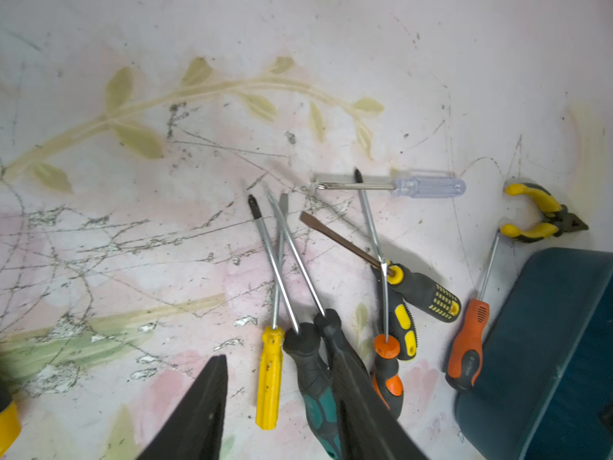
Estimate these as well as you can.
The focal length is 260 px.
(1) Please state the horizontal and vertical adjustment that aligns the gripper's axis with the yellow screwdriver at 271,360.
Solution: left by 7 mm, then down by 78 mm
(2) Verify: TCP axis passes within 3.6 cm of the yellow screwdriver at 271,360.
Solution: no
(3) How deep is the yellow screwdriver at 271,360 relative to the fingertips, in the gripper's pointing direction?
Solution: 63 mm
